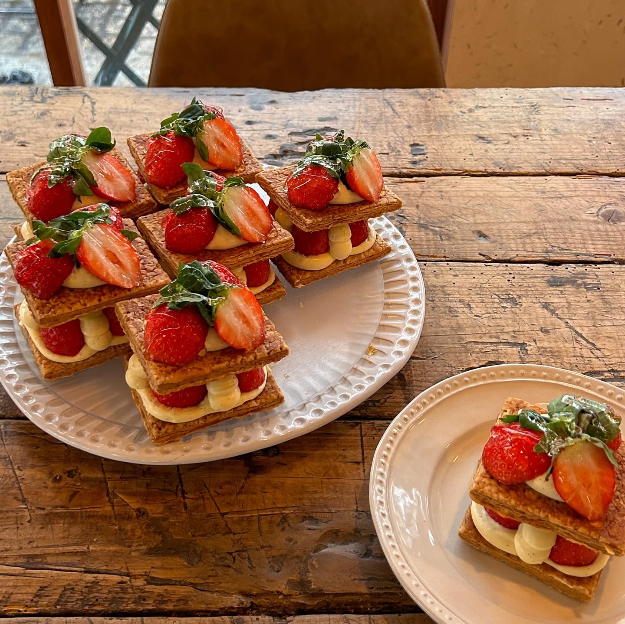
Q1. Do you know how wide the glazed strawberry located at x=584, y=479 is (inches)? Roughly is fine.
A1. 1 inch

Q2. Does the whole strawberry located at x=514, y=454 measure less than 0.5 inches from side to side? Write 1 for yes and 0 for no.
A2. 0

